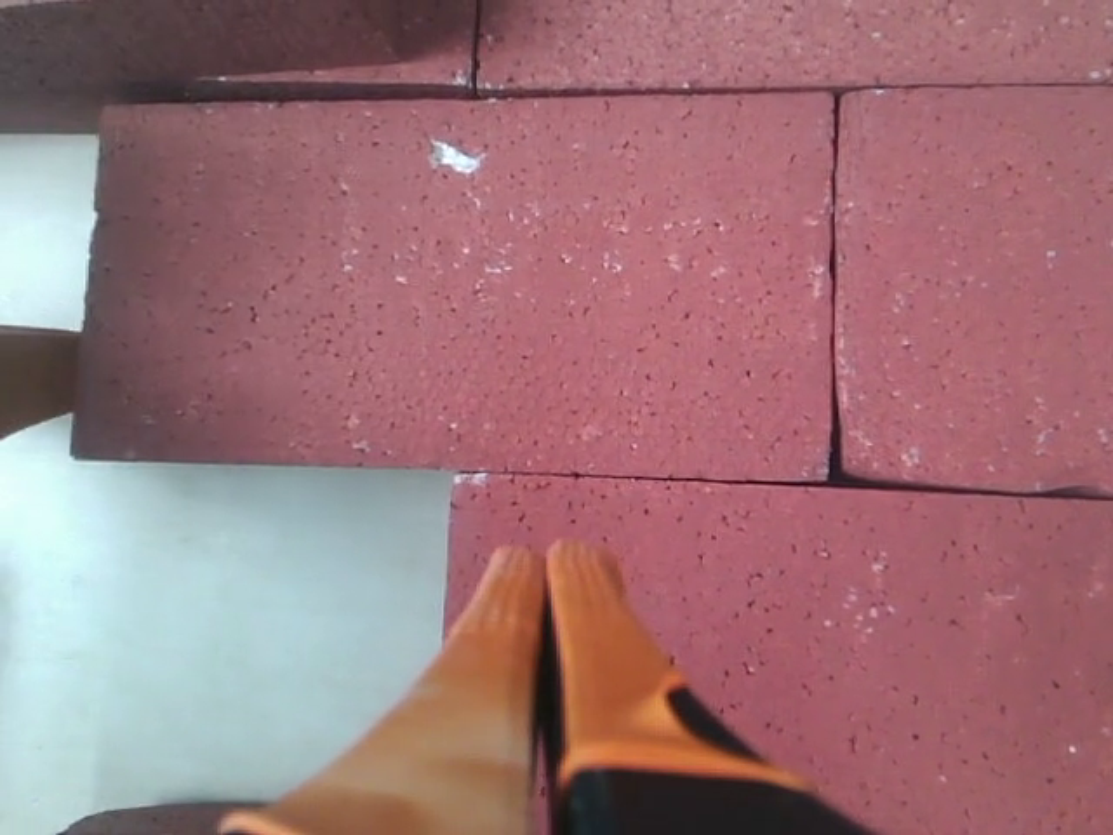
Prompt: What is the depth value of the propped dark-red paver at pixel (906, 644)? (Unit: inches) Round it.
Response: Around 9 in.

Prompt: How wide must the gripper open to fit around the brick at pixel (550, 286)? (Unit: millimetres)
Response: Around 115 mm.

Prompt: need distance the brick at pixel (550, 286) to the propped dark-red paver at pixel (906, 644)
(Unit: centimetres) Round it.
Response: Around 15 cm.

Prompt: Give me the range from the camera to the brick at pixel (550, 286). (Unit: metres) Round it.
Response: Around 0.27 m.

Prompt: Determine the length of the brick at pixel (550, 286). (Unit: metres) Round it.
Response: Around 0.23 m.

